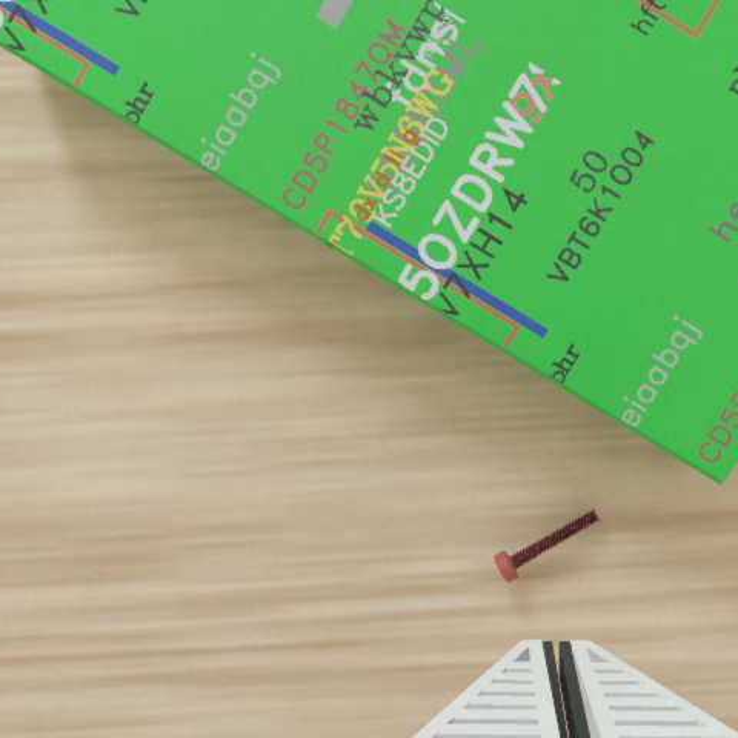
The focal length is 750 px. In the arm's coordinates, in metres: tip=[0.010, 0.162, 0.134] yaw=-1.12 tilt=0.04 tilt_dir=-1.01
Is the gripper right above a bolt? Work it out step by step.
Bolt: pixel (541, 546)
Spot straight below the gripper: (529, 556)
Error right in the image ≈ 0.002 m
Error up in the image ≈ 0.002 m
Image right, in the arm's axes = (cos(yaw), sin(yaw)) = (cos(-1.12), sin(-1.12)) = (0.436, -0.900)
Image up, in the arm's axes = (-sin(yaw), cos(yaw)) = (0.900, 0.436)
Move = error right × image right + error up × image up = 0.002 × (0.436, -0.900) + 0.002 × (0.900, 0.436) = (0.003, -0.001) m
Target = tip + move = (0.010, 0.162) + (0.003, -0.001) = (0.013, 0.161) m
Distance to move = √(0.003² + (-0.001)²) = 0.003 m
Lined up (within 0.02 m)? 0.003 < 0.02, so yes
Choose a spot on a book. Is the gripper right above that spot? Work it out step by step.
Book: pixel (561, 162)
Spot straight below the gripper: (529, 556)
Error right in the image ≈ 0.005 m
Error up in the image ≈ 0.092 m
Image right, in the arm's axes = (cos(yaw), sin(yaw)) = (cos(-1.12), sin(-1.12)) = (0.436, -0.900)
Image up, in the arm's axes = (-sin(yaw), cos(yaw)) = (0.900, 0.436)
Move = error right × image right + error up × image up = 0.005 × (0.436, -0.900) + 0.092 × (0.900, 0.436) = (0.085, 0.036) m
Target = tip + move = (0.010, 0.162) + (0.085, 0.036) = (0.095, 0.198) m
Distance to move = √(0.085² + 0.036²) = 0.092 m
Lined up (within 0.02 m)? 0.092 ≥ 0.02, so no
